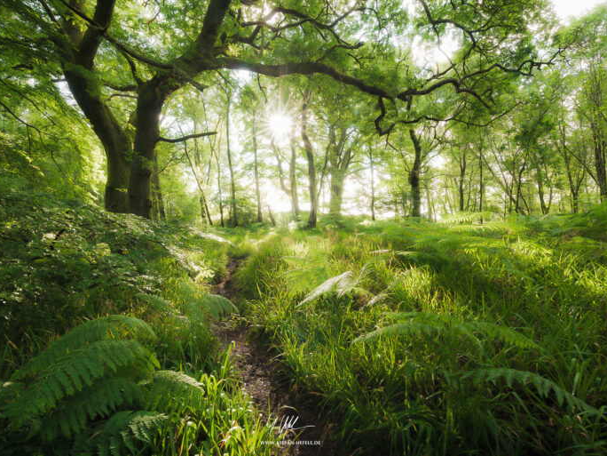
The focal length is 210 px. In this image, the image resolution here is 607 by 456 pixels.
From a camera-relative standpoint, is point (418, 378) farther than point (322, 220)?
No

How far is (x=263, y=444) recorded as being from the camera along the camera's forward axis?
1304 mm

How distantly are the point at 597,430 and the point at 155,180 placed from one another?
37.4ft

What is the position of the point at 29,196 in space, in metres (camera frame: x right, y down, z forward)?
(-2.81, -0.33, 1.97)

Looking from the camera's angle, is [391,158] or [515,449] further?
[391,158]

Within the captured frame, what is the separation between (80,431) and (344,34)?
9.14 meters

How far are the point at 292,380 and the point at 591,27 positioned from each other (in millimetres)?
14392

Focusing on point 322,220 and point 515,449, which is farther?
point 322,220

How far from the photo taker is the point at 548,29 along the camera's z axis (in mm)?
6873

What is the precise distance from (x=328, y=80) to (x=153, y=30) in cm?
445

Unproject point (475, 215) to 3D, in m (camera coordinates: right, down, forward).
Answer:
(3.45, -0.26, 4.68)

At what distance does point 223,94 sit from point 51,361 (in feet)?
45.3

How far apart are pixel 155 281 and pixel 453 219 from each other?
561cm

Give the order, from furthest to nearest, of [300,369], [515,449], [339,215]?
[339,215], [300,369], [515,449]

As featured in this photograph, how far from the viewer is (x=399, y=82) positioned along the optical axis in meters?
5.41

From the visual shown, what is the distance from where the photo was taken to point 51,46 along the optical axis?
2.74 meters

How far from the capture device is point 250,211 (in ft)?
53.3

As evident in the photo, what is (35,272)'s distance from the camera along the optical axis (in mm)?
1646

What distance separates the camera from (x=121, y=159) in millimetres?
4906

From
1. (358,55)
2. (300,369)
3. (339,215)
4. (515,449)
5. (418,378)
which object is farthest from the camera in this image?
(339,215)

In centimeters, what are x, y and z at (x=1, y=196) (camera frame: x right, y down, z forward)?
(-289, -31, 182)

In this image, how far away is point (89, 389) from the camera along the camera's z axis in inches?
41.8

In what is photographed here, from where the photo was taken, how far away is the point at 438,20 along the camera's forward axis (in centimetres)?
499
